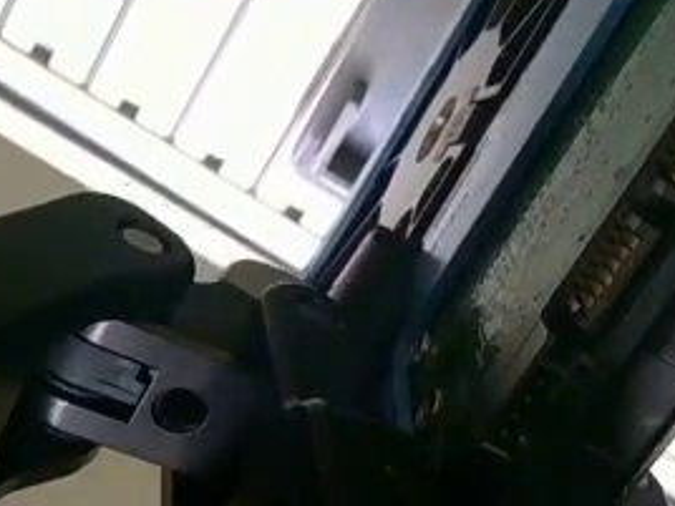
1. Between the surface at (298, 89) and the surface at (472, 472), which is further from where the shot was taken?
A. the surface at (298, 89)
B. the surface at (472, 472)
A
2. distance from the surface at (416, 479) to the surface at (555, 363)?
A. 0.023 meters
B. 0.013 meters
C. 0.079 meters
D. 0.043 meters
A
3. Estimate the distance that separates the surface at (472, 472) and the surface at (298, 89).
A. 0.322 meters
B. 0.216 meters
A
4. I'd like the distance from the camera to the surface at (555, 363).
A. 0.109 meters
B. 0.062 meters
A
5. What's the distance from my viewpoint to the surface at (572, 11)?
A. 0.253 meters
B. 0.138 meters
B
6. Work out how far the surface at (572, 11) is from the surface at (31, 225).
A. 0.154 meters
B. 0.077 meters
B
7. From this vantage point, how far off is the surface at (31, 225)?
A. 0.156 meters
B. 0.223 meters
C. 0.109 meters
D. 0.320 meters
C
